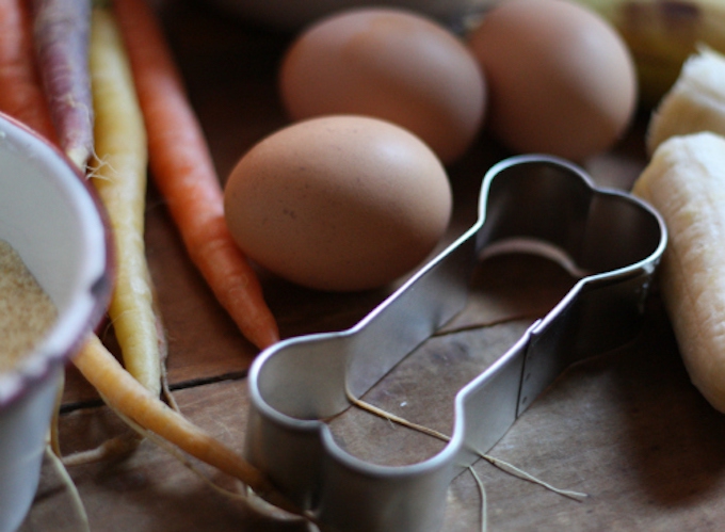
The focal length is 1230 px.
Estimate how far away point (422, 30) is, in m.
0.377
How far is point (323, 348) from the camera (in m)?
0.285
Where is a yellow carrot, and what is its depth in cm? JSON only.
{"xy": [167, 421], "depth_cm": 28.5}
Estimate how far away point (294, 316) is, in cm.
33.2
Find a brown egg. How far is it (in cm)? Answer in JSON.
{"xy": [339, 203], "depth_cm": 31.1}
